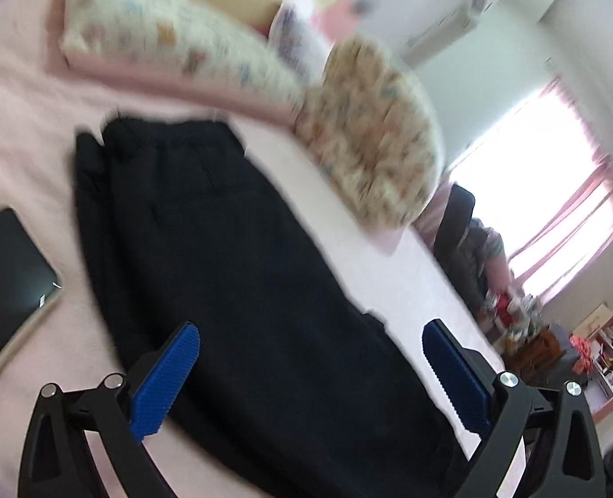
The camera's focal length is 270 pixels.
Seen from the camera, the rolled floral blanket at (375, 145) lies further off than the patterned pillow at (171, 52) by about 15.6 inches.
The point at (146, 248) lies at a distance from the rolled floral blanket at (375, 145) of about 24.5 inches.
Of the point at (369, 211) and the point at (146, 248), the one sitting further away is the point at (369, 211).
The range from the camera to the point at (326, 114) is 25.6 inches.
